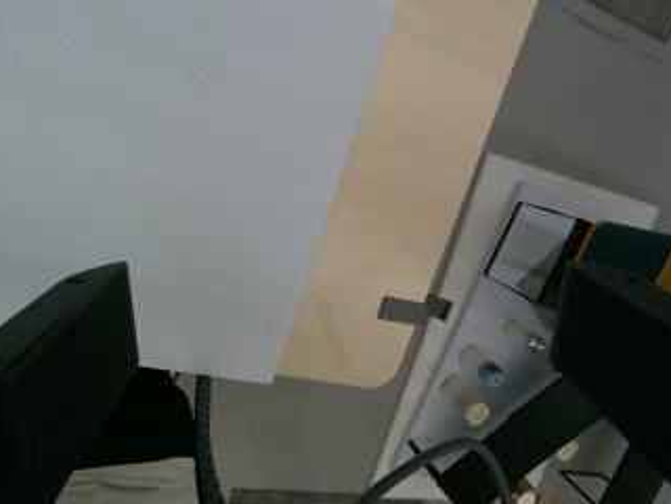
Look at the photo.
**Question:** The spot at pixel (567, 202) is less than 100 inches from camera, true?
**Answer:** Yes

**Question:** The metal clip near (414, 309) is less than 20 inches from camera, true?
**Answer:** Yes

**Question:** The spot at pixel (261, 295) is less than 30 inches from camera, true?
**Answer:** Yes

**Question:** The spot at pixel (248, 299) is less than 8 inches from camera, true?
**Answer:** No

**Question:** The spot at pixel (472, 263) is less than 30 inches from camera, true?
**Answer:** No

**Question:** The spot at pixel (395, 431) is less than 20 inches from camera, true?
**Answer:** No

